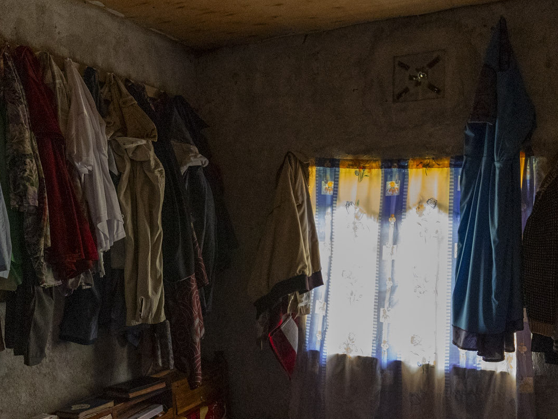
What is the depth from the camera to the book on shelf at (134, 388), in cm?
260.7
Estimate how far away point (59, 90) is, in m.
2.129
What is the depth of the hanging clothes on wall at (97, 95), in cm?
237.1
